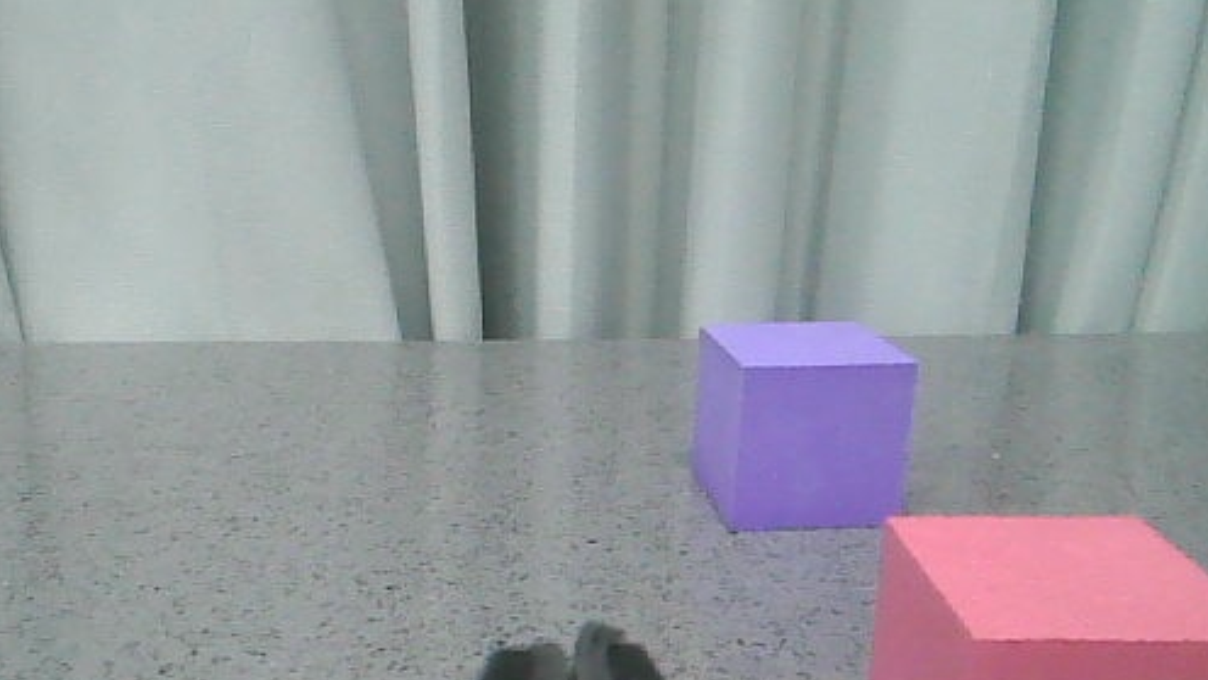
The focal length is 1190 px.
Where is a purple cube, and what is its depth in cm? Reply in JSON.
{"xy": [802, 403], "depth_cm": 39.9}
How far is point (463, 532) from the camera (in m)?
0.41
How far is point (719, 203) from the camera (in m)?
0.66
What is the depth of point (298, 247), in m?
0.63
